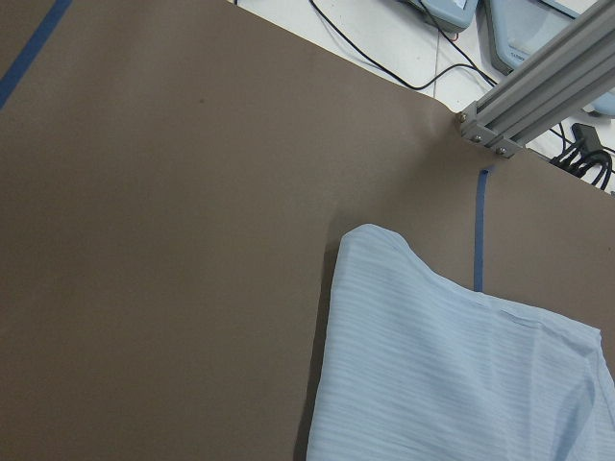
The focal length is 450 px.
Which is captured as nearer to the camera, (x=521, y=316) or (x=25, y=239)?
(x=25, y=239)

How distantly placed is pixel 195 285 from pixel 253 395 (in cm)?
8.1

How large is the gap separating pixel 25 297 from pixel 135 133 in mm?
133

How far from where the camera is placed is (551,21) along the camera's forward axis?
79.5 cm

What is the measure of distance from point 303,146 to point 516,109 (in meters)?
0.206

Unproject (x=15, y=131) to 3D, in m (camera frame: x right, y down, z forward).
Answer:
(-0.191, -0.067, 0.291)

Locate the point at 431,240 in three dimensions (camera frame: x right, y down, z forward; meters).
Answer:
(0.110, 0.007, 0.397)

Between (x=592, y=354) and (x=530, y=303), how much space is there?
0.081 m

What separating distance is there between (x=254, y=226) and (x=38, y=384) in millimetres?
166

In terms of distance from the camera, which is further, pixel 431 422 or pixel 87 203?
pixel 431 422

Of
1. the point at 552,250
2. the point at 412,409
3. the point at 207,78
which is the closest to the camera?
the point at 412,409

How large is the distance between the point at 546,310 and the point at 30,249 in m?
0.424

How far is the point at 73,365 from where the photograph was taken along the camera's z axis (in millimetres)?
256

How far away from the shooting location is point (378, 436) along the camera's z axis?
0.311m

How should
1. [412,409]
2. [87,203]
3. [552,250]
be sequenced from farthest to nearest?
[552,250], [412,409], [87,203]

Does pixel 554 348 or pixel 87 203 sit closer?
pixel 87 203

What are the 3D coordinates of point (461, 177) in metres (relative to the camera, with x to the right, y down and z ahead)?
(0.152, -0.055, 0.441)

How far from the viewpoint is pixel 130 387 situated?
0.263m

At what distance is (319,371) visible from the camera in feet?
1.026

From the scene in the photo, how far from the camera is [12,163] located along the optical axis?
283 millimetres

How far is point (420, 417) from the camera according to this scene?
12.93 inches

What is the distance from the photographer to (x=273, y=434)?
0.935 feet

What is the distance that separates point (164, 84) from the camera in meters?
0.348
